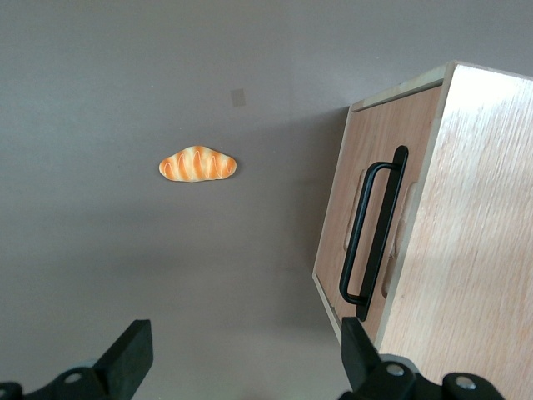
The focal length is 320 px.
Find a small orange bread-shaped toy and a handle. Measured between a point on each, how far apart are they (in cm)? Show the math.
Small orange bread-shaped toy: at (195, 164), depth: about 56.6 cm
Handle: at (396, 167), depth: about 34.6 cm
Difference in the image plane: about 26.8 cm
Depth difference = 56.6 - 34.6 = 22.0 cm
Total distance = sqrt(difference in the image plane^2 + depth difference^2) = sqrt(26.8^2 + 22.0^2) = 34.7 cm
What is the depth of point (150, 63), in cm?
56.9
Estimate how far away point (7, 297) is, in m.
0.63
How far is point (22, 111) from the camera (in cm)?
57.4
